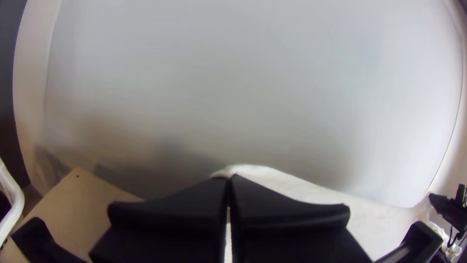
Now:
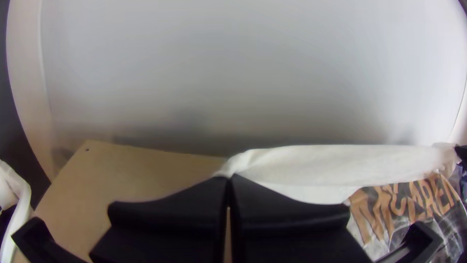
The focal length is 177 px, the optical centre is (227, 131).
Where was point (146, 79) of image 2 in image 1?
[136, 130]
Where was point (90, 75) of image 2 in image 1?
[88, 106]
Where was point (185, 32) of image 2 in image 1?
[175, 102]
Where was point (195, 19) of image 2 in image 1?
[186, 93]
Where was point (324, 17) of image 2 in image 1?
[300, 109]
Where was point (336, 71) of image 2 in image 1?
[300, 156]
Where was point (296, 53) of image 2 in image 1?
[266, 138]
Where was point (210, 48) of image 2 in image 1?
[194, 122]
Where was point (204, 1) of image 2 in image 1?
[198, 78]
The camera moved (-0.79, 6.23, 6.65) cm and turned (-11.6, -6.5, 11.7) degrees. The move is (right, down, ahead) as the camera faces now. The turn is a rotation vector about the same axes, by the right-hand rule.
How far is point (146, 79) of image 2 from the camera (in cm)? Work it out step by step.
Match in image 1: (136, 130)
Lens distortion: too large to triangulate
Depth by eye ~ 30.9 cm
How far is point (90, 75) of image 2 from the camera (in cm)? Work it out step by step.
Match in image 1: (88, 106)
Lens distortion: too large to triangulate
Depth by eye ~ 29.8 cm
